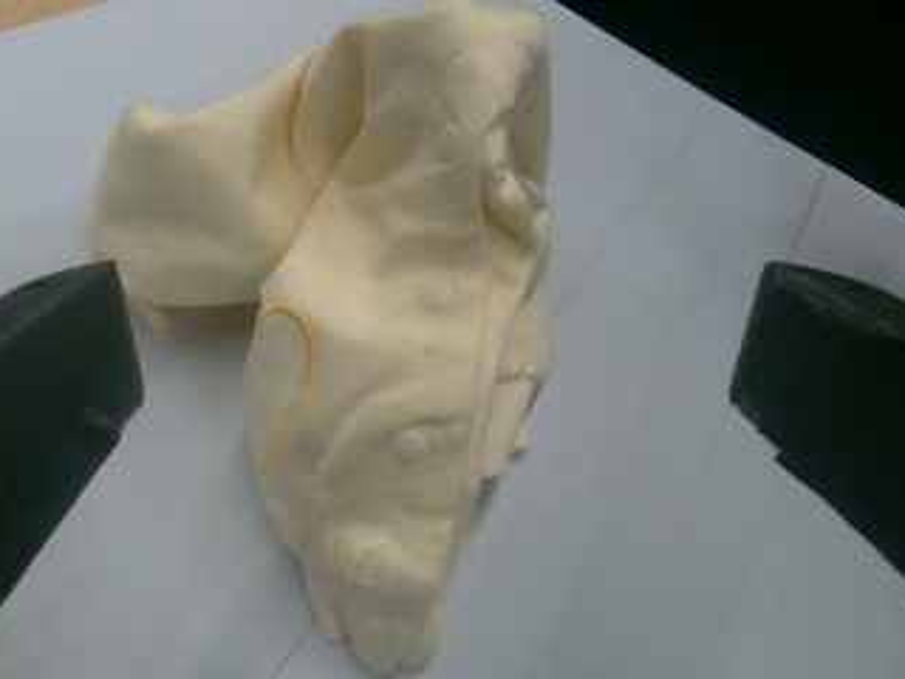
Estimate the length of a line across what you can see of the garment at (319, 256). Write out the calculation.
Actual size ≈ 18.1 cm
Endpoints: (316, 48), (325, 634)
Size in pixels = √((325 - 316)² + (634 - 48)²) = 586 px
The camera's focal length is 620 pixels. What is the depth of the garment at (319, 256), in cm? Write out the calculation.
Depth = focal length × actual size / size in pixels = 620 × 18.1 / 586 = 19.2 cm
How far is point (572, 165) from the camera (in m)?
0.369
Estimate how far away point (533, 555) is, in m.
0.222
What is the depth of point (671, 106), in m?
0.444
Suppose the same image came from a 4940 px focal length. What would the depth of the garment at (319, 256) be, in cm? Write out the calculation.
Depth = focal length × actual size / size in pixels = 4940 × 18.1 / 586 = 152.6 cm
